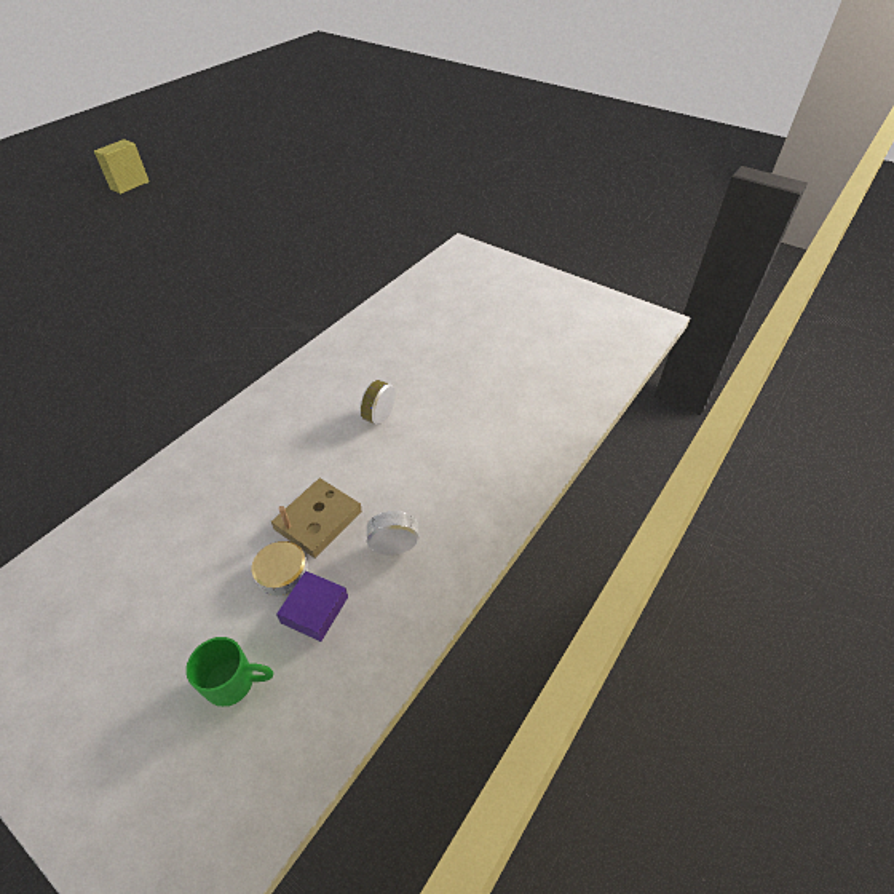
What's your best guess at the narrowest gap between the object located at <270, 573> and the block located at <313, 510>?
~0.8 cm.
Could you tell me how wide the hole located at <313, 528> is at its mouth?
~2.4 cm.
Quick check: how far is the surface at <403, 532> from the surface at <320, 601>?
~16.4 cm.
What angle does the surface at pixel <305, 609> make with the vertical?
~90 deg.
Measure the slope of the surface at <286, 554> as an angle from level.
~0 deg.
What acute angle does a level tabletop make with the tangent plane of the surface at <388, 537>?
~89 deg.
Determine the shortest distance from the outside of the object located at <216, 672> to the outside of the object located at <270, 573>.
~10.4 cm.
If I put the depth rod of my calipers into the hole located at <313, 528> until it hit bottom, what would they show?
~0.7 cm.
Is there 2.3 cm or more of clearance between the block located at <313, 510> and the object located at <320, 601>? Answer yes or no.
Yes.
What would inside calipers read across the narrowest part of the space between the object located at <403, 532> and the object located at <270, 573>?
~10.1 cm.
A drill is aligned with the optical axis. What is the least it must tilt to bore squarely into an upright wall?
~49 deg.
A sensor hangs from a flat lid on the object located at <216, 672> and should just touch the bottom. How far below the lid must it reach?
~6.7 cm.
